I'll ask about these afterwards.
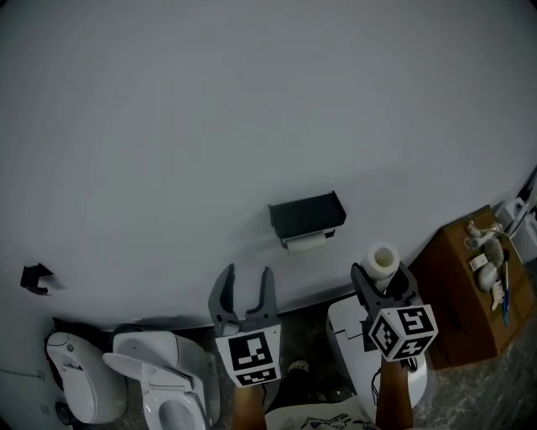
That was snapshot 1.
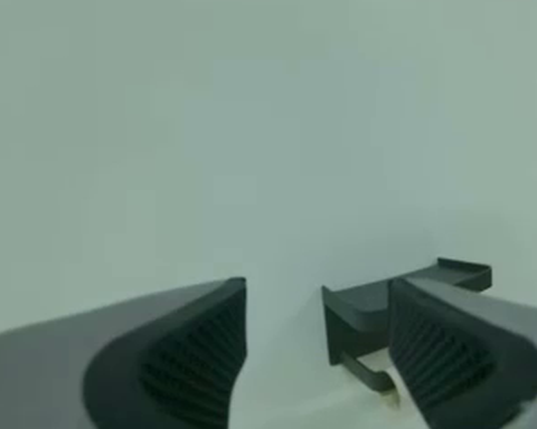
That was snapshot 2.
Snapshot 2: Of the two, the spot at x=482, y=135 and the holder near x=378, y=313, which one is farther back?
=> the spot at x=482, y=135
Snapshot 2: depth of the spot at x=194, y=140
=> 28.1 centimeters
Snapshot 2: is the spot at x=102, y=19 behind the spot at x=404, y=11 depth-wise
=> no
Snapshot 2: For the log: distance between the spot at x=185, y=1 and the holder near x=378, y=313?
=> 40.3 centimeters
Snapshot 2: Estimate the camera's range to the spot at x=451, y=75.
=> 34.4 centimeters
